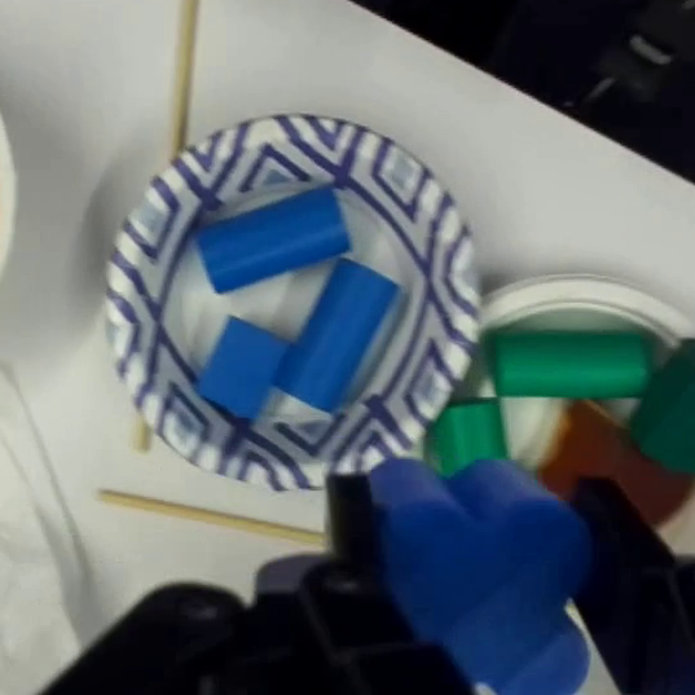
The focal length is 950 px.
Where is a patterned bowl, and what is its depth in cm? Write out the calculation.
Location: (285, 154)
Endpoints: (115, 363), (470, 239)
Apparent size = sqrt((470 - 115)**2 + (363 - 239)**2) = 376 px
Real size ~ 15.3 cm
Depth = focal length * real size / apparent size = 950 * 15.3 / 376 = 38.7 cm
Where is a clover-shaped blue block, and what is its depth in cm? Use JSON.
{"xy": [487, 549], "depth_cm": 15.8}
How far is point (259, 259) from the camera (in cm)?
39.8
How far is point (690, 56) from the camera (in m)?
1.12
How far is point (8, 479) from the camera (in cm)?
43.4
